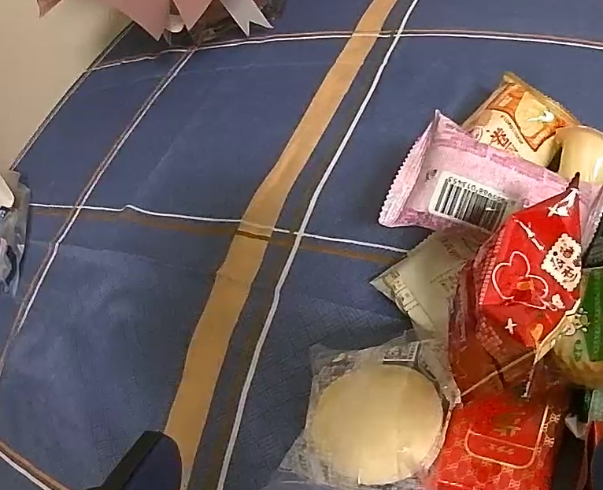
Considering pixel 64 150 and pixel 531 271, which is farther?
pixel 64 150

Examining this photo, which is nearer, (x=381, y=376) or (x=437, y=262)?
(x=381, y=376)

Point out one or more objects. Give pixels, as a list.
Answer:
- clear-wrapped round cake [375, 426]

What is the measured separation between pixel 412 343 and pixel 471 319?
52mm

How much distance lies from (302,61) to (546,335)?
1.128 ft

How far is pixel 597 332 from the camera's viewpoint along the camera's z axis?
0.165m

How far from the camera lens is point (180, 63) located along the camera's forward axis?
0.501 meters

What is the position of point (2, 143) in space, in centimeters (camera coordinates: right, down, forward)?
(-41.6, -14.7, 56.6)

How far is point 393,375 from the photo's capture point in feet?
0.630

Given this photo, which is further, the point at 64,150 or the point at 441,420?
the point at 64,150

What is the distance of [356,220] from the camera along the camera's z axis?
293 mm

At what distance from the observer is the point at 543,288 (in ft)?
0.539

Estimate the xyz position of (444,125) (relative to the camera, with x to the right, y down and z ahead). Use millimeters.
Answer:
(70, -61, 231)

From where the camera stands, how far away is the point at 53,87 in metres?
0.600

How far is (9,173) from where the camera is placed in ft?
1.487

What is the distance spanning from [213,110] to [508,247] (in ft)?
1.045

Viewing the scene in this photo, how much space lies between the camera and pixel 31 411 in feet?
0.979

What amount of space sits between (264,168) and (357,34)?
0.175m
